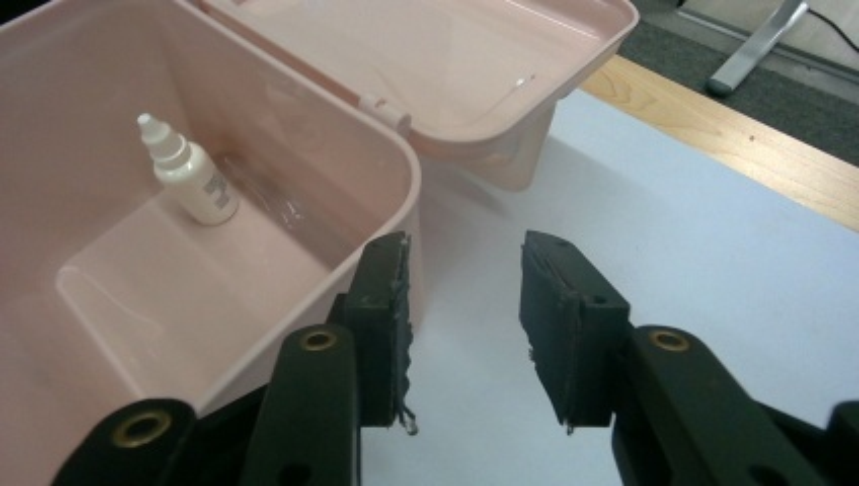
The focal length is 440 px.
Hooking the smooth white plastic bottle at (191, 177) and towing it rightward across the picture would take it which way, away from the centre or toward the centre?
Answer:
toward the centre
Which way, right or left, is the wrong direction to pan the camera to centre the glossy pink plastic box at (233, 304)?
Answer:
right
